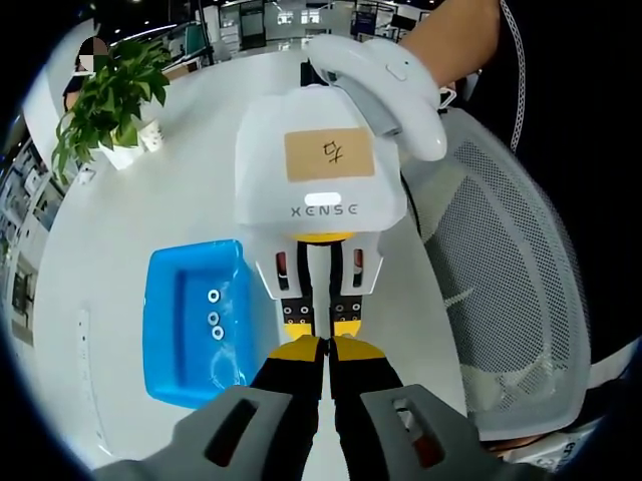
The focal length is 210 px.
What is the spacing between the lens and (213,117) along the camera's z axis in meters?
0.44

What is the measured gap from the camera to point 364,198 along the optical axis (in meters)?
0.06

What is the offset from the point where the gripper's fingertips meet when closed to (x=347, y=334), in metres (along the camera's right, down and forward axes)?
(0.013, 0.013, 0.035)

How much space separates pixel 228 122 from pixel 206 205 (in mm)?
273

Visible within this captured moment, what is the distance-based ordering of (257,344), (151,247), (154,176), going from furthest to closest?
(154,176) > (151,247) > (257,344)

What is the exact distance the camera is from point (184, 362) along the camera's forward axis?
6.84 inches

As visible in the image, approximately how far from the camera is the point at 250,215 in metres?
0.06

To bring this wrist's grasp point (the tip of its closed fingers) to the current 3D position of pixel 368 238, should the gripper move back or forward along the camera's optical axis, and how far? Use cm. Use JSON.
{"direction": "forward", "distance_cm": 2.0}

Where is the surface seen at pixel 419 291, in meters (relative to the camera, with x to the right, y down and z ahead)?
(0.115, 0.061, 0.235)

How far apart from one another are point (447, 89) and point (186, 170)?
203.8 cm

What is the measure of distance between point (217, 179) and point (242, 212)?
313 mm

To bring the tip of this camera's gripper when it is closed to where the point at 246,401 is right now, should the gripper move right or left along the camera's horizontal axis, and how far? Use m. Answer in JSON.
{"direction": "left", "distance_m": 0.027}

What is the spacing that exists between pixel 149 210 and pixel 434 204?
48.2cm

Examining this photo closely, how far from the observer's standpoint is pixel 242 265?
209 mm

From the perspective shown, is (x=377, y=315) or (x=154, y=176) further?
(x=154, y=176)

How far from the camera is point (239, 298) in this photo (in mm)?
188

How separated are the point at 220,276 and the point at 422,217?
302 mm

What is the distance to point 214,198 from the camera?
29.4 centimetres

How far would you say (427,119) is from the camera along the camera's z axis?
55mm

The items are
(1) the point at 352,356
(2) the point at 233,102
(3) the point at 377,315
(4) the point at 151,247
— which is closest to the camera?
(1) the point at 352,356

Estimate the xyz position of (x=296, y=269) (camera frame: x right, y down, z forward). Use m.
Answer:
(-0.019, 0.018, 0.139)

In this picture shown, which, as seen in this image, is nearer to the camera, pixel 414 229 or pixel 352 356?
pixel 352 356

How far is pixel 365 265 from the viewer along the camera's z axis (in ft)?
0.46

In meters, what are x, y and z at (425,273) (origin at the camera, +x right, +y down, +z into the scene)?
(0.128, 0.040, 0.247)

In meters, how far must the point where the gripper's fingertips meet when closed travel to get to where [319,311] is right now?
0.11

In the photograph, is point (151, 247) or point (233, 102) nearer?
point (151, 247)

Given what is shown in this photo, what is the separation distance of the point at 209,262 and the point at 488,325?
34.7 cm
